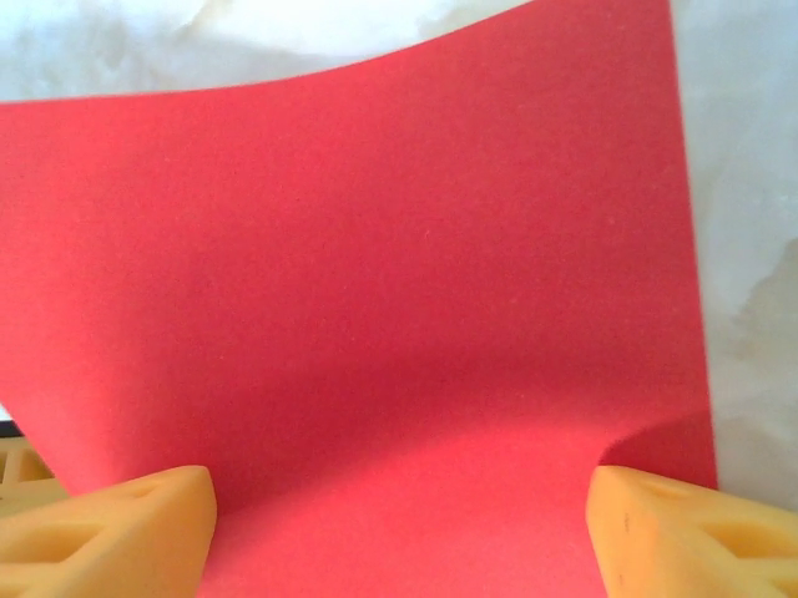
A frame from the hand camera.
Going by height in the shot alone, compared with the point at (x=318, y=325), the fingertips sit lower.
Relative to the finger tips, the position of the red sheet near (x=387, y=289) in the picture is higher.
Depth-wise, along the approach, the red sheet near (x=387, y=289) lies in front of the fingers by 16 mm.
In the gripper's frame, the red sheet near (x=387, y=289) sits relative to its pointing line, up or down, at 35 mm up.
